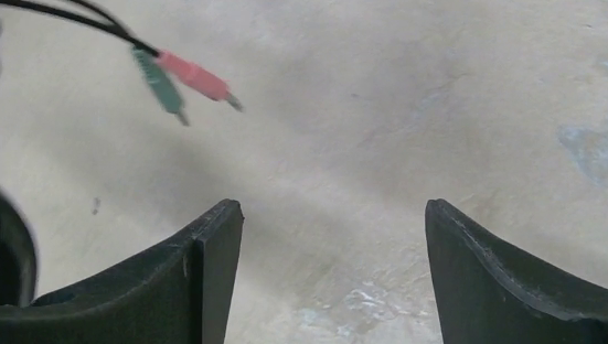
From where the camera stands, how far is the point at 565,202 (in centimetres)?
22.1

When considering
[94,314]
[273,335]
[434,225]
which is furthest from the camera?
[273,335]

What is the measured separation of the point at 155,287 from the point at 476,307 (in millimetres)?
61

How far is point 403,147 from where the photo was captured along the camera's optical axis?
0.246 m

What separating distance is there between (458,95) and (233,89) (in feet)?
0.412

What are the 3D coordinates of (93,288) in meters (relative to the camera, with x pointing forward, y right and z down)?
(0.083, -0.035, 0.019)

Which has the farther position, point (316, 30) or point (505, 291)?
point (316, 30)

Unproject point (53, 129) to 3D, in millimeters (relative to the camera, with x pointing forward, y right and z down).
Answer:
(325, -164, -28)

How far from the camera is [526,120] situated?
0.737 feet

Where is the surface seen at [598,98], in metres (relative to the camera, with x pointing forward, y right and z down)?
(0.213, 0.138, -0.034)

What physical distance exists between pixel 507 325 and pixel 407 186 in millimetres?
171

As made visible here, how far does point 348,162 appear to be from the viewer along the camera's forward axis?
0.257 meters

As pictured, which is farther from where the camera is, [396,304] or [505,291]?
[396,304]

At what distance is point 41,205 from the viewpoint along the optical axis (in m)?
0.331

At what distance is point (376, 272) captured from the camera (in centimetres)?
25.4

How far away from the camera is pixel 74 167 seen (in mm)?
320

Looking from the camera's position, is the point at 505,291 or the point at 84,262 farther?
the point at 84,262

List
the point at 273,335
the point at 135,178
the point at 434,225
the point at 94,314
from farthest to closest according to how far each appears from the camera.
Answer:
the point at 135,178, the point at 273,335, the point at 434,225, the point at 94,314

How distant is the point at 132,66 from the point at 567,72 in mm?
246

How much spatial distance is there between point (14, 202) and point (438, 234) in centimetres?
31.3

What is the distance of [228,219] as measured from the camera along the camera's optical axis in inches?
5.13

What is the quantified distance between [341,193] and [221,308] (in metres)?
0.142

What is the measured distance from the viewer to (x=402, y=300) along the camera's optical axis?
25.0 cm
